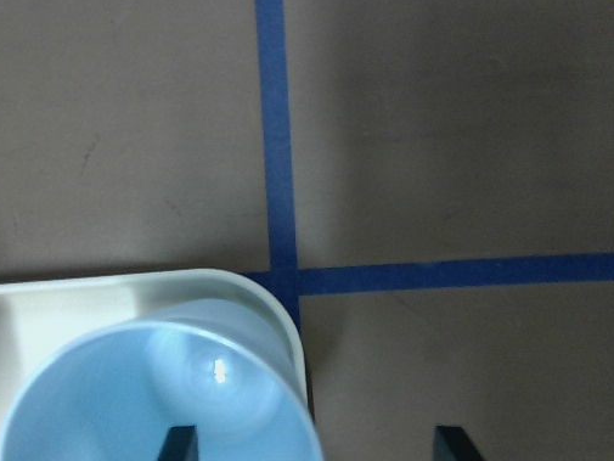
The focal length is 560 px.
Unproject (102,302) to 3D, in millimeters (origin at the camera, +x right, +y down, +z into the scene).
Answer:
(-76, 27, 207)

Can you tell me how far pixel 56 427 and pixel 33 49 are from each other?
5.25 inches

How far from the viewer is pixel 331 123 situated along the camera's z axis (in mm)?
205

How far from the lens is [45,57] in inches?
7.95

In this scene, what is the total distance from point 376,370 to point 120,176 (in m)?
0.12

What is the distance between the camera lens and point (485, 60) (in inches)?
8.01

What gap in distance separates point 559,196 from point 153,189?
147mm

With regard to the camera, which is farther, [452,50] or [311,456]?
[452,50]

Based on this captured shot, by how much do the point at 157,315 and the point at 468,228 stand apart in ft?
0.38

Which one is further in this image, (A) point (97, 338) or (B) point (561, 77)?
(B) point (561, 77)

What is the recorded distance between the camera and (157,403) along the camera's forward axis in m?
0.21

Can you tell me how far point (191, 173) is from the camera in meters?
0.21

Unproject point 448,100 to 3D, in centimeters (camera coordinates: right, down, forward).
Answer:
(5.0, -4.6, 20.5)

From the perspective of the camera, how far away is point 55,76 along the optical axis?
0.20 metres

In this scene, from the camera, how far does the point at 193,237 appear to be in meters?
0.21

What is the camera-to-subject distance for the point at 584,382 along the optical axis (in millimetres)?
213

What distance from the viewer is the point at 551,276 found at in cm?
21.0

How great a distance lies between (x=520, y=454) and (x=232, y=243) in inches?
5.32

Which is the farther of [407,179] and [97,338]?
[407,179]

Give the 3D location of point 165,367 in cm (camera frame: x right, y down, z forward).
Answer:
(-5.3, 5.2, 20.9)

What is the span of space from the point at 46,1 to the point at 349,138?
0.391ft
